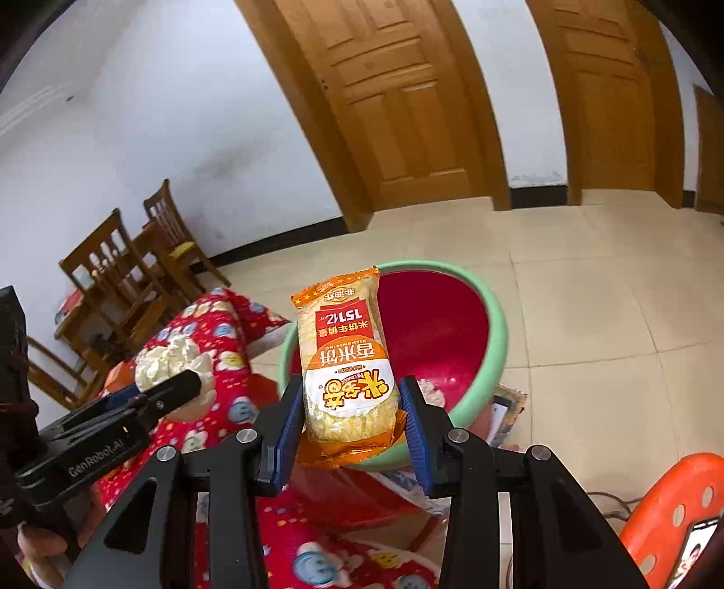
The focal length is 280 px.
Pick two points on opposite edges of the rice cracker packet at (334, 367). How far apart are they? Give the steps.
Physical size ≈ 3.6 cm
Endpoints: (302, 369), (390, 366)
Apparent size = √((390 − 302)² + (369 − 366)²) = 88 px
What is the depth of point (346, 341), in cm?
11.8
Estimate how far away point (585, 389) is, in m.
0.56
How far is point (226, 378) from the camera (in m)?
0.28
